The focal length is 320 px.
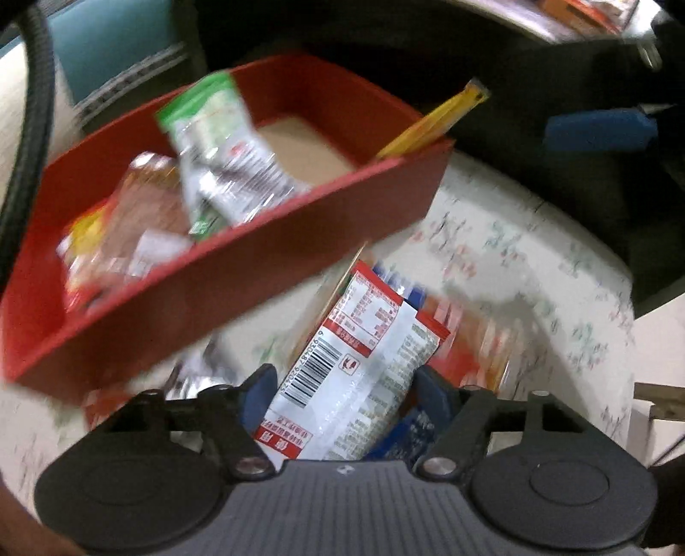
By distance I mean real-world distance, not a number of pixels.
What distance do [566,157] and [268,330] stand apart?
0.272m

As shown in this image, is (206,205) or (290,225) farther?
(206,205)

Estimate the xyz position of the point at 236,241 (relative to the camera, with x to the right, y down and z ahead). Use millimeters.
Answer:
(-48, -25, 134)

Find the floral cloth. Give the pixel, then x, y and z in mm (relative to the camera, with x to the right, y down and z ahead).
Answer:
(534, 265), at (160, -26, 233)

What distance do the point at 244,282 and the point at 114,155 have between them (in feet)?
0.618

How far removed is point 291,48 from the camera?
0.230 metres

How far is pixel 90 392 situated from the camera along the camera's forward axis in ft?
0.469

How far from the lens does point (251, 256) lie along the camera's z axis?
0.488 ft

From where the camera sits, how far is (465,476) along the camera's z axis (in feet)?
0.185

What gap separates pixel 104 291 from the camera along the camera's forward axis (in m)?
0.160

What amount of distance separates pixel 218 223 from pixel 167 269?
3.39 inches

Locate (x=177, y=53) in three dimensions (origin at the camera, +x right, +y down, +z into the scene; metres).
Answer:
(-0.182, -0.265, 0.234)

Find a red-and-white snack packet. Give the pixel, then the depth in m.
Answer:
(364, 364), 0.156 m

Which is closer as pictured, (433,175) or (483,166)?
(433,175)

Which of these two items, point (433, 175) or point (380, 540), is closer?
point (380, 540)

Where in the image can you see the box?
[213,294]

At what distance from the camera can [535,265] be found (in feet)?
0.764

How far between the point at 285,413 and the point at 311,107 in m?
0.266

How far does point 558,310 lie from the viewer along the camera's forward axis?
0.219m

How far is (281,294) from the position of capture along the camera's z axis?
0.198m
